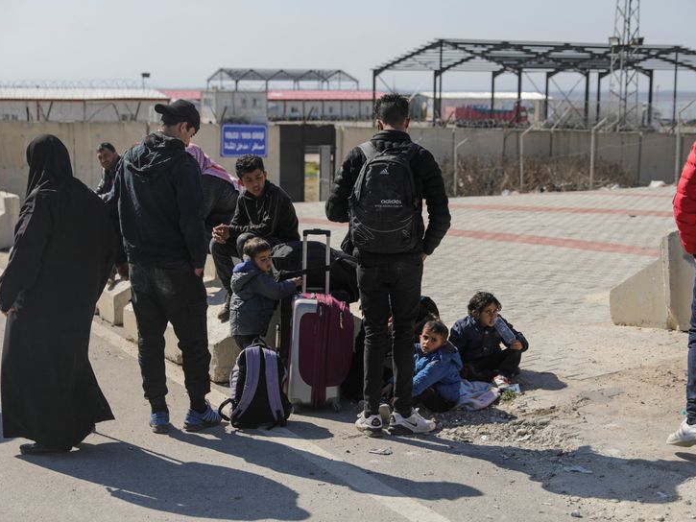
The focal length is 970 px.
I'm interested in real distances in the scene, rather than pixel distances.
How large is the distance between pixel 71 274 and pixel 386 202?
1825mm

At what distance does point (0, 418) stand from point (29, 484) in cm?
133

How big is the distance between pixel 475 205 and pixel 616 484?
16646 mm

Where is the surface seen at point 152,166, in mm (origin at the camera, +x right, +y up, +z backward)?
(-1153, 557, -5715)

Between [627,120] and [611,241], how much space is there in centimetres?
2308

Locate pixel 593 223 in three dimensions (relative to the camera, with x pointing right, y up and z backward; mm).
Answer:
(4290, 662, -17063)

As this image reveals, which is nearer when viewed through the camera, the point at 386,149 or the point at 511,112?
the point at 386,149

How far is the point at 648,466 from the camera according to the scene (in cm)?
500

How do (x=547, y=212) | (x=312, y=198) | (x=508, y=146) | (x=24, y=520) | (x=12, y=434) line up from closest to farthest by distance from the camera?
(x=24, y=520) → (x=12, y=434) → (x=547, y=212) → (x=508, y=146) → (x=312, y=198)

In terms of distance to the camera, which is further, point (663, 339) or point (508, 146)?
point (508, 146)

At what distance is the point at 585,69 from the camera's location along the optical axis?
44.2 meters

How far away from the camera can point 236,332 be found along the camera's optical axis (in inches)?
255

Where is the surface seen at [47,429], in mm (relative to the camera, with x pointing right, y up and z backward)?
(-1670, -936, -5387)

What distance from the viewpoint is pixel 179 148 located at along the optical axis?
5791mm

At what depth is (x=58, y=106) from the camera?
158 ft

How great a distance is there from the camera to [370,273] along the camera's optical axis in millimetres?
5581

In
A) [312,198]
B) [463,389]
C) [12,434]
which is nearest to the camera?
[12,434]

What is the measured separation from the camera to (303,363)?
6239 mm

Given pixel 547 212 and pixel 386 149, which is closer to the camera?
pixel 386 149

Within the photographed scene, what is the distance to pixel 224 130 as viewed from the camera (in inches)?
1268

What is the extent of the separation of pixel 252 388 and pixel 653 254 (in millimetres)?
8613

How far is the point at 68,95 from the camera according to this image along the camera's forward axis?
5207cm

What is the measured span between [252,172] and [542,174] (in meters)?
25.4
